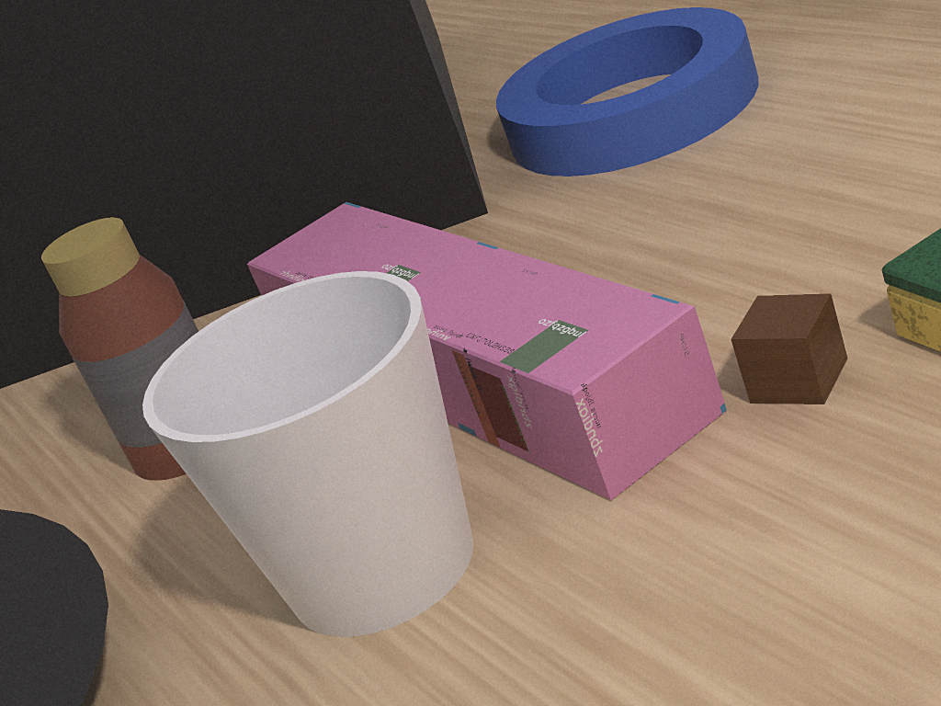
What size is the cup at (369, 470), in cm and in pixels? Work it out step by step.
Physical size ≈ 10.2 cm
Edges: (242, 305), (456, 582)
Size in the image = √((456 - 242)² + (582 - 305)²) = 350 px
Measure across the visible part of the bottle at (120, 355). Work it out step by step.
Physical size ≈ 4.2 cm
Edges: (82, 375), (192, 319)
Size in the image = √((192 - 82)² + (375 - 319)²) = 123 px
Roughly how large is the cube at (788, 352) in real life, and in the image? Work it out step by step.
Physical size ≈ 3.3 cm
Edges: (787, 295), (790, 404)
Size in the image = √((790 - 787)² + (404 - 295)²) = 109 px
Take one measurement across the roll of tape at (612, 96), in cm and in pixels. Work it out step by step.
Physical size ≈ 10.9 cm
Edges: (505, 133), (750, 51)
Size in the image = √((750 - 505)² + (133 - 51)²) = 258 px
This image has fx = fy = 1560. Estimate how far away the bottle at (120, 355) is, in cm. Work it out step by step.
Distance from the camera = focal length · physical size / size in the image = 1560 · 4.2 / 123 = 53.3 cm
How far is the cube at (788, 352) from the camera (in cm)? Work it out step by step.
Distance from the camera = focal length · physical size / size in the image = 1560 · 3.3 / 109 = 47.2 cm
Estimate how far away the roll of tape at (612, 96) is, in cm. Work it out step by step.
Distance from the camera = focal length · physical size / size in the image = 1560 · 10.9 / 258 = 65.9 cm
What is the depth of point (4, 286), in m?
0.648
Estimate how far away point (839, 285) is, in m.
0.512
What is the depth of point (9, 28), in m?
0.599
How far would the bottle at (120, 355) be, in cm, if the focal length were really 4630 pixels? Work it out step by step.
Distance from the camera = focal length · physical size / size in the image = 4630 · 4.2 / 123 = 158.1 cm
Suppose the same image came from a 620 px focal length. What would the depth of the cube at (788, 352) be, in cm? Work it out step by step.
Distance from the camera = focal length · physical size / size in the image = 620 · 3.3 / 109 = 18.8 cm
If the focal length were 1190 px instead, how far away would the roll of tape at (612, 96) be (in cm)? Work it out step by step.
Distance from the camera = focal length · physical size / size in the image = 1190 · 10.9 / 258 = 50.3 cm
